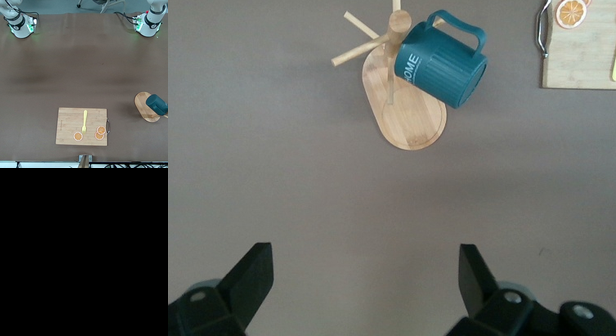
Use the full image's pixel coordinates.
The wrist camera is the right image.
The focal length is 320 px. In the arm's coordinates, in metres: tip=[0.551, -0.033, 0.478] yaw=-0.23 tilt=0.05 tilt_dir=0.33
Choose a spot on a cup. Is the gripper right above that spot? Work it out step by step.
Cup: pixel (444, 66)
Spot straight below the gripper: (371, 159)
Gap right in the picture ≈ 0.092 m
Gap up in the picture ≈ 0.140 m
Picture right, in the arm's axes = (cos(yaw), sin(yaw)) = (cos(-0.23), sin(-0.23)) = (0.974, -0.228)
Picture up, in the arm's axes = (-sin(yaw), cos(yaw)) = (0.228, 0.974)
Move = gap right * picture right + gap up * picture up = 0.092 * (0.974, -0.228) + 0.140 * (0.228, 0.974) = (0.122, 0.115) m
Target = tip + move = (0.551, -0.033) + (0.122, 0.115) = (0.673, 0.082) m
Length of the move = sqrt(0.122^2 + 0.115^2) = 0.168 m
Lined up (within 0.02 m)? 0.168 >= 0.02, so no
